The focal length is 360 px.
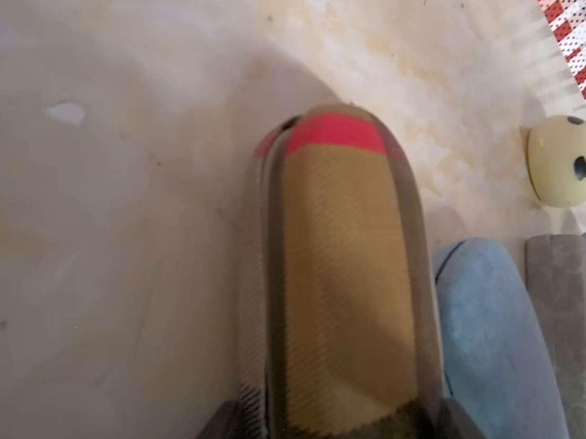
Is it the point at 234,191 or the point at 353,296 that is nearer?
the point at 353,296

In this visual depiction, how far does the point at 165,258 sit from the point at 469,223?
16.4cm

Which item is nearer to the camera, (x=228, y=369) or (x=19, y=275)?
(x=19, y=275)

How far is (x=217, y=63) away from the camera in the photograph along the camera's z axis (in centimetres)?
11.3

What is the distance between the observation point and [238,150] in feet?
0.374

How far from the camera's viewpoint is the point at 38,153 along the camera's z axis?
0.086 metres

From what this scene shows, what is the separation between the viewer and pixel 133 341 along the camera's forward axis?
92mm

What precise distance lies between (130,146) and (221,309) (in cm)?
4.7

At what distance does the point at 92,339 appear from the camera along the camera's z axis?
87 millimetres

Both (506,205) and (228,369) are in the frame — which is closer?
(228,369)

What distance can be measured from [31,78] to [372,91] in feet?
0.385

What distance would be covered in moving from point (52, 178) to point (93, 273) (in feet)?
0.071

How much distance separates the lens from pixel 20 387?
0.262 ft

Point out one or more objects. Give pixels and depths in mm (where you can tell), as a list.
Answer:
- plaid glasses case (346,261)
- blue denim oval case (495,344): 136 mm

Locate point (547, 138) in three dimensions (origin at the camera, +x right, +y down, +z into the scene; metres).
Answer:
(0.191, -0.057, 0.247)

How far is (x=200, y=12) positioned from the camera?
4.37 inches

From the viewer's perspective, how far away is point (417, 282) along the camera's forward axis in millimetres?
92

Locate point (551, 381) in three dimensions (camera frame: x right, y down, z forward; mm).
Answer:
(120, 70, 153)
